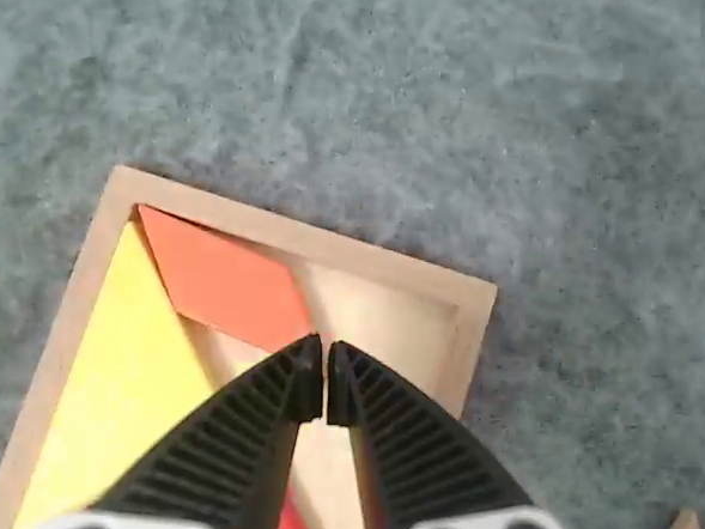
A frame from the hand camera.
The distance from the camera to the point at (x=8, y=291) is 170 millimetres.
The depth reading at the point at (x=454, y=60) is 182 millimetres.
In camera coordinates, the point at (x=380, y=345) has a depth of 169 millimetres.
